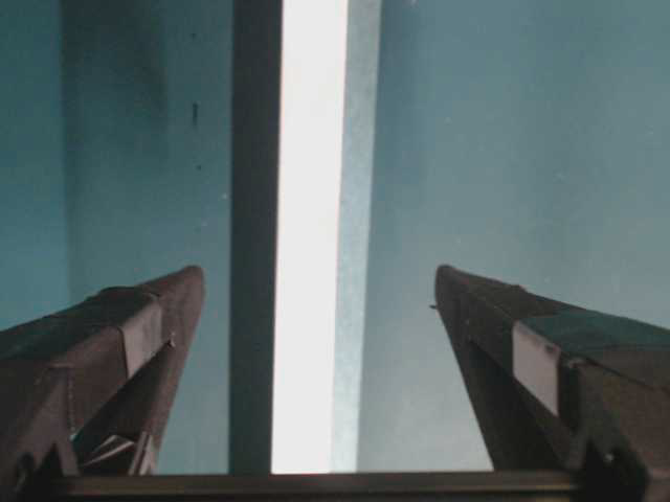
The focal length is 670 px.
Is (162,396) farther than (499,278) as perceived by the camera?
No

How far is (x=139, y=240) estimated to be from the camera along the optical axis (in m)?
0.20

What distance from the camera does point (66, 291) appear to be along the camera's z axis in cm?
19.9

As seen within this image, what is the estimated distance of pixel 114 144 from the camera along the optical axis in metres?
0.19

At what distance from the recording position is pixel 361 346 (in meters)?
0.21

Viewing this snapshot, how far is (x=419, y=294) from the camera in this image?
20.3cm

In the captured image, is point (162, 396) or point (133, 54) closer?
point (162, 396)

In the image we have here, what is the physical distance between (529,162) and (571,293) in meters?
0.04

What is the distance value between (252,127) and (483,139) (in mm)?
67

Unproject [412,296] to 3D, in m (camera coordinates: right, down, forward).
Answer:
(0.027, 0.015, 0.203)

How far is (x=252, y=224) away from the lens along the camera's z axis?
19.6cm

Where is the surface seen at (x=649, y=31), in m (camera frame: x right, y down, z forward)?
(0.094, -0.062, 0.189)

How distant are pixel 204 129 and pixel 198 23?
2.9 cm

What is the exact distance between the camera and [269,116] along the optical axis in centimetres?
19.1

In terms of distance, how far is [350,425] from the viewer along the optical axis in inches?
8.19

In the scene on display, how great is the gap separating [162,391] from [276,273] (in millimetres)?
68

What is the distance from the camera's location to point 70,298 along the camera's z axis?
7.84 inches

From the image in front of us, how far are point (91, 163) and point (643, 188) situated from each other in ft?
0.53

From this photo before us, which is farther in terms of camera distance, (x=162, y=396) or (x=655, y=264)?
(x=655, y=264)

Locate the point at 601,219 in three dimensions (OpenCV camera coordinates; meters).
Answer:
(0.084, -0.008, 0.199)
